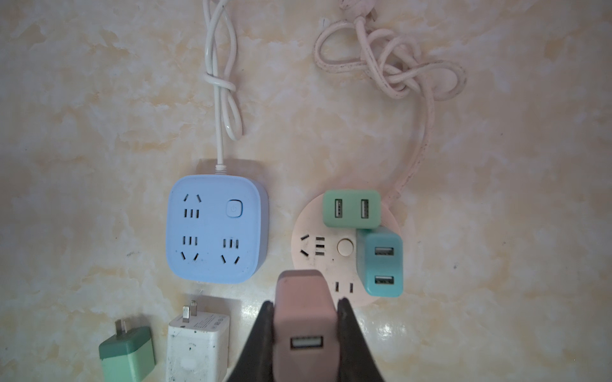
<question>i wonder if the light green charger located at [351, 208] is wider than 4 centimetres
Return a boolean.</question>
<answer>false</answer>
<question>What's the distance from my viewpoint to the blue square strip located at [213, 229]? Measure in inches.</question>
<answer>about 8 inches</answer>
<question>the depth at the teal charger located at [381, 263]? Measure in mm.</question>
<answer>about 146 millimetres</answer>
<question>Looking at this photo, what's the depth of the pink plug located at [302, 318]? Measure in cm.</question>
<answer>about 8 centimetres</answer>
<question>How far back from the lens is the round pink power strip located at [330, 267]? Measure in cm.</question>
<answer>about 19 centimetres</answer>
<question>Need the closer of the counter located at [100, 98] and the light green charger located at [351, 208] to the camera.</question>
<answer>the light green charger</answer>
